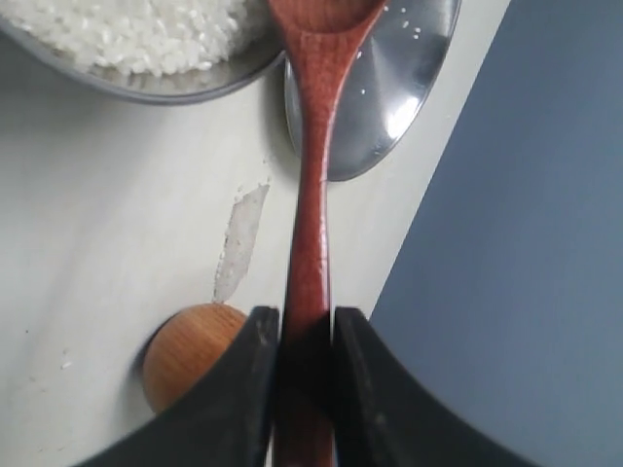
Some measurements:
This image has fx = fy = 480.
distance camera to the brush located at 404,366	not visible
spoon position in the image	313,176
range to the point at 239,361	88 mm
